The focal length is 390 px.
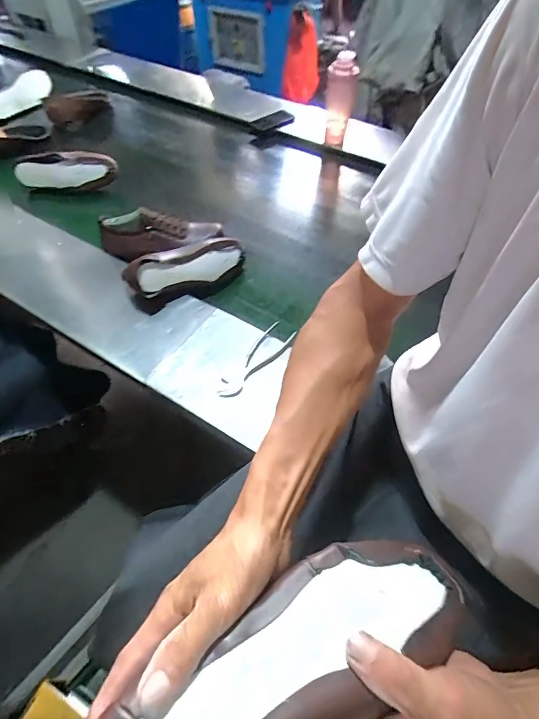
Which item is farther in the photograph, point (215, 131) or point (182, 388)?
point (215, 131)

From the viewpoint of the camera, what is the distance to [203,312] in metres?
0.834

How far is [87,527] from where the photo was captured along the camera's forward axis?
1.304 meters

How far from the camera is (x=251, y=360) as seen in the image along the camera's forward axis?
0.752 m

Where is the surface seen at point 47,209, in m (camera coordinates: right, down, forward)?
(-0.700, -0.473, 1.215)

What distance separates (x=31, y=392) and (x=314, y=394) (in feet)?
3.205

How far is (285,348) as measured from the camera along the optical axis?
0.760 meters

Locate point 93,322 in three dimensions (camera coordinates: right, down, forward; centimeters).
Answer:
(-36.8, -7.7, 80.7)

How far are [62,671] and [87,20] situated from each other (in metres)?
2.699

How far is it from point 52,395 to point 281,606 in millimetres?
1022

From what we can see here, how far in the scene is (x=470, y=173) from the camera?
10.23 inches

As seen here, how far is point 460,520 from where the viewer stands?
37.1 centimetres

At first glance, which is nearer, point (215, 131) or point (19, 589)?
point (19, 589)

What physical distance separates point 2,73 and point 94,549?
2.073 metres

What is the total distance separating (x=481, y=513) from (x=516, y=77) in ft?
1.054

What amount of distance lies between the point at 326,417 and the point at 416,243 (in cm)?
16.7

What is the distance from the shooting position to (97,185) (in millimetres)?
1155

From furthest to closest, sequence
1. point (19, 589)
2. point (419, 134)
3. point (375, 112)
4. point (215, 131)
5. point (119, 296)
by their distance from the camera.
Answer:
point (375, 112)
point (215, 131)
point (19, 589)
point (119, 296)
point (419, 134)

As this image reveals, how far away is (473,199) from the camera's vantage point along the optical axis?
0.269m

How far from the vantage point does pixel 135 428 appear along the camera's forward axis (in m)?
1.303

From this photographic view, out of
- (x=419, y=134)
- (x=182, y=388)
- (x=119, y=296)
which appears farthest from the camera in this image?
(x=119, y=296)

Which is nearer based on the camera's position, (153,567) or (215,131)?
(153,567)

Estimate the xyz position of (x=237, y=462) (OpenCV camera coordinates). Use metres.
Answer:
(-0.126, 0.405, 1.523)
